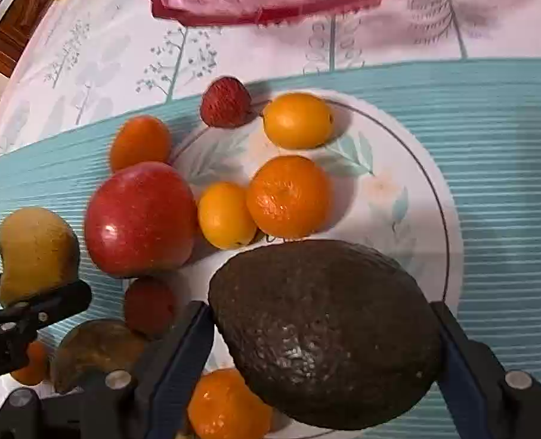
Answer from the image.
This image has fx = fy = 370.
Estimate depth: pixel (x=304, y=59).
0.216 metres
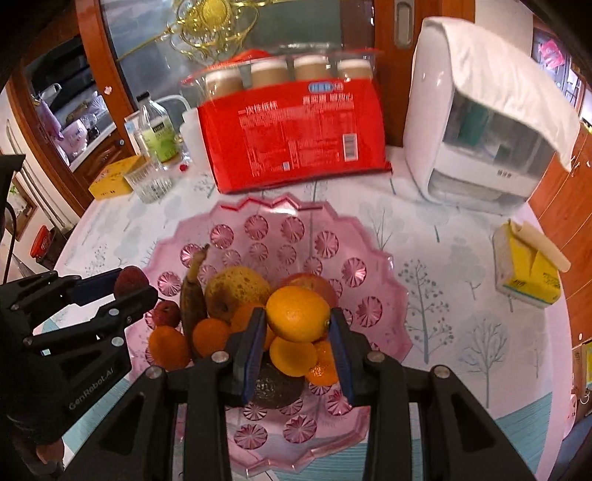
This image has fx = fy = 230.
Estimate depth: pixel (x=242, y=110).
0.259 metres
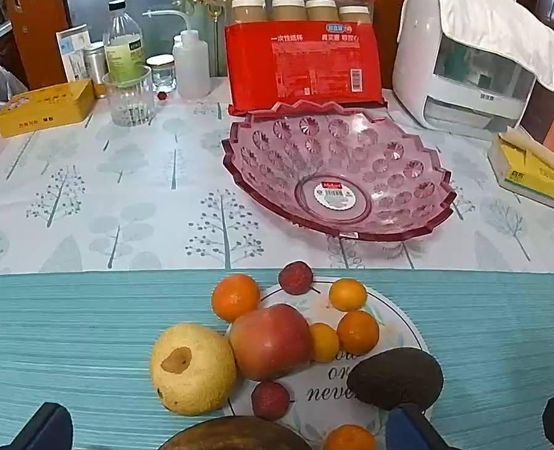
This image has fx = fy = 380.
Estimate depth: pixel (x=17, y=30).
0.605 metres
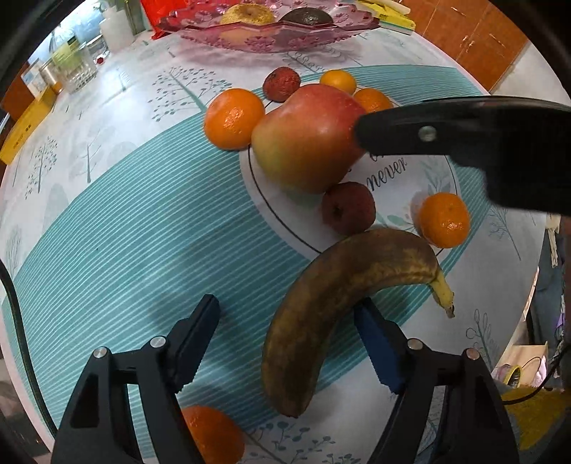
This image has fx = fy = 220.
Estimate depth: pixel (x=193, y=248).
0.128 metres
